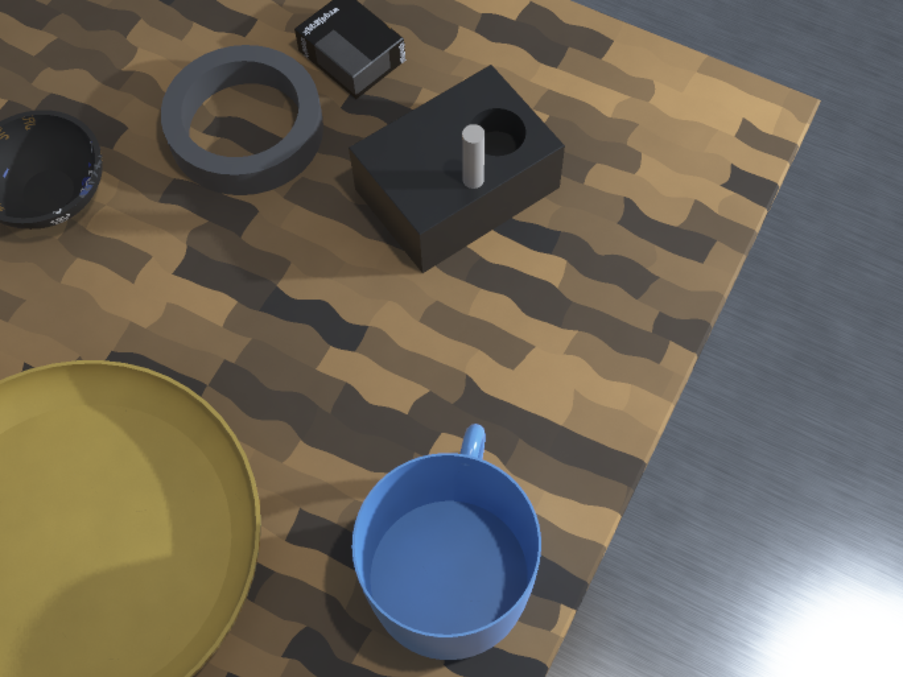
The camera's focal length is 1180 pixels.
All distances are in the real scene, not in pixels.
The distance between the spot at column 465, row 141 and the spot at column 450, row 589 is 25.1 cm.
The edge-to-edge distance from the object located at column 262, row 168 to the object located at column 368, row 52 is 1.7 cm.
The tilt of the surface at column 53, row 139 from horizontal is 50 degrees.
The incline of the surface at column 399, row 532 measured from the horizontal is 1 degree.
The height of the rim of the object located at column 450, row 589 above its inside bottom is 6.9 cm.
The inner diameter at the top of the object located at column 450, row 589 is 9.2 cm.
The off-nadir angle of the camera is 26 degrees.
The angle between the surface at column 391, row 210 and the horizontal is 89 degrees.
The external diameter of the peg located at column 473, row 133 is 1.3 cm.
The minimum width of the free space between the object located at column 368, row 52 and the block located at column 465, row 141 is 5.9 cm.
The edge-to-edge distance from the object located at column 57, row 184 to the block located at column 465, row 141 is 15.6 cm.
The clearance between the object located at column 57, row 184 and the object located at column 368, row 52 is 15.1 cm.
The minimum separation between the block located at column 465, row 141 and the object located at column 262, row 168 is 3.7 cm.
